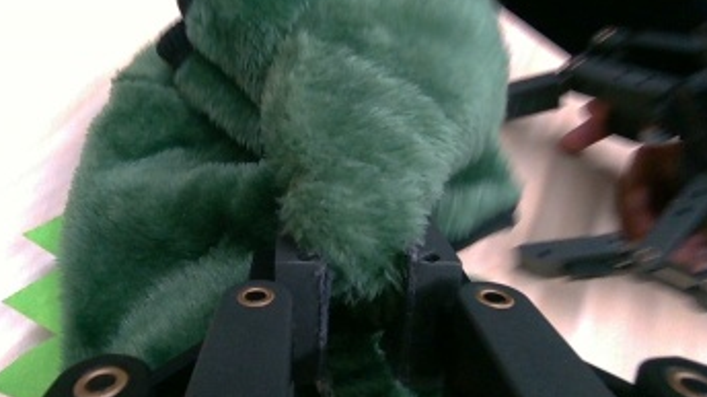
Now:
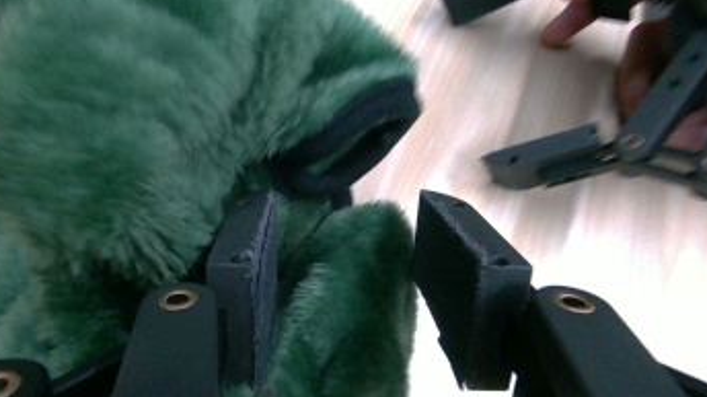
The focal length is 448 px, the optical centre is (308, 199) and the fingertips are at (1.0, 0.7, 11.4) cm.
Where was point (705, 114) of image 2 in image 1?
[700, 238]
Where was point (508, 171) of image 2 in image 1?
[538, 262]
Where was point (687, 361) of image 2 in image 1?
out of view
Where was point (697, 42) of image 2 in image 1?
[702, 181]
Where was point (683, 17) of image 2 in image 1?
[691, 158]
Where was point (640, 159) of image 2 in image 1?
[650, 269]
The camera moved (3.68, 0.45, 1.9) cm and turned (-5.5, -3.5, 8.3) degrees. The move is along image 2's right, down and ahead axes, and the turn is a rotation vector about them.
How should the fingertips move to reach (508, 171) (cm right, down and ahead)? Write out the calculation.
Match in image 1: (538, 262)
Lens distortion: small
Corrected for the turn = (538, 262) rotated by (5.5, 3.5, -8.3) degrees = (576, 183)
Parallax in x = 576 − 508 = 68 px
Pixels from centre = 576 − 308 = 268 px
Depth = (focal length × move right − pixels from centre × move ahead) ÷ parallax = (448 × 3.68 − 268 × 1.9) ÷ 68 = (1648.64 − 509.2) ÷ 68 = 1139.44 ÷ 68 = 16.8 cm
Right of the camera = (x − centre x) × depth ÷ focal length = (508 − 308) × 16.8 ÷ 448 = 7.5 cm
Down from the camera = (y − centre y) × depth ÷ focal length = (171 − 199) × 16.8 ÷ 448 = -1.1 cm
Offset = (right, down, depth) − fingertips = (7.5, -1.1, 16.8) − (1.0, 0.7, 11.4) = (6.5, -1.8, 5.4) cm
Between the fingers? no
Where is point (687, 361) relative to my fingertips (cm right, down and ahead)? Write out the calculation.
Match in image 1: out of view, so can't triangulate
Depth by eye ≈ 17.0 cm
Right of the camera = (x − centre x) × depth ÷ focal length = (687 − 308) × 17.0 ÷ 448 = 14.4 cm
Down from the camera = (y − centre y) × depth ÷ focal length = (361 − 199) × 17.0 ÷ 448 = 6.1 cm
Offset = (right, down, depth) − fingertips = (14.4, 6.1, 17.0) − (1.0, 0.7, 11.4) = (13.4, 5.4, 5.6) cm
Between the fingers? no
